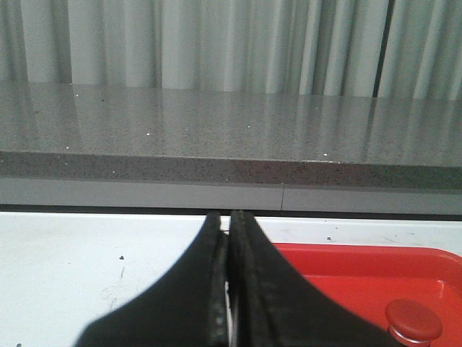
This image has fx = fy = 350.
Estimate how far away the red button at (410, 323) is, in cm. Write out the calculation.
Actual size: about 3.6 cm
Edges: (389, 323), (440, 323)
Size in the image = 440 - 389 = 51 px
Depth = focal length * actual size / size in the image = 350 * 3.6 / 51 = 24.7 cm
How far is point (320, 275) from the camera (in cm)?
41.5
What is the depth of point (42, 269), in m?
0.41
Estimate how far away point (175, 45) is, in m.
0.98
